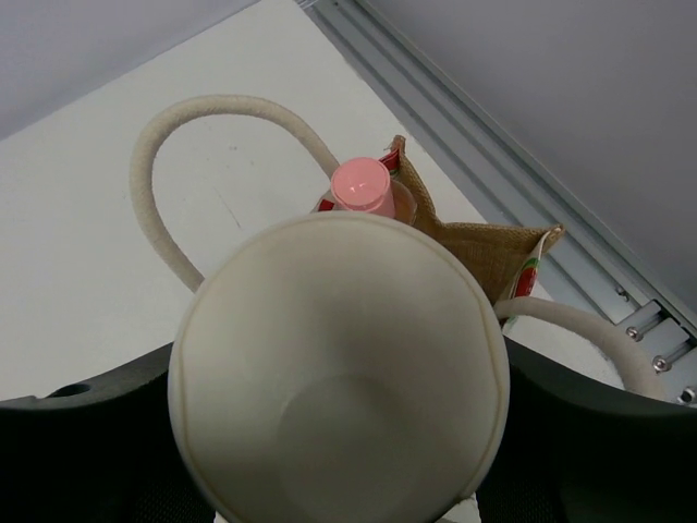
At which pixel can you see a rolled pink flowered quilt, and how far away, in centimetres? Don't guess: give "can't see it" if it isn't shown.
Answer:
can't see it
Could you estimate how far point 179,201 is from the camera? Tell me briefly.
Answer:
Relative to the camera, point 179,201 sits at a depth of 48.1 centimeters.
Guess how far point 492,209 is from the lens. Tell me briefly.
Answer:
Relative to the camera, point 492,209 sits at a depth of 43.3 centimeters.
